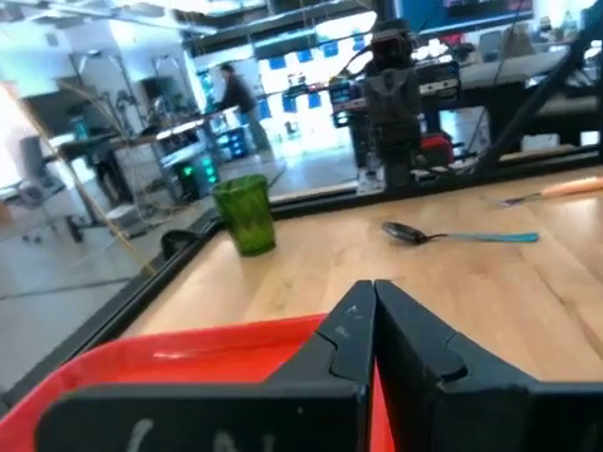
Question: Is distance camera to the surface at (162, 175) smaller than 7 m? True or false?
Answer: true

Question: depth of the surface at (594, 364)
[meters] Digits only.
Answer: 0.27

Question: Compare the depth of the surface at (495, 290) and the surface at (35, 60); which is closer to the camera?
Answer: surface at (495, 290)

Question: Looking at this photo, is the surface at (199, 126) or the surface at (553, 93) farther from where the picture was taken?
Answer: surface at (199, 126)

Question: At what distance from the camera does the surface at (102, 185) appear? [meters] Digits only.
Answer: 3.96

Question: How distant is the surface at (162, 175) from the surface at (35, 60)? [meters] Digits only.
Answer: 1.41

Question: How far do you reckon the surface at (594, 364) is from the surface at (553, 93)? [meters] Digits only.
Answer: 0.50

Question: Taking depth into account, what's the distance between the surface at (199, 126) and the surface at (102, 185)? [meters] Digits only.
Answer: 1.22

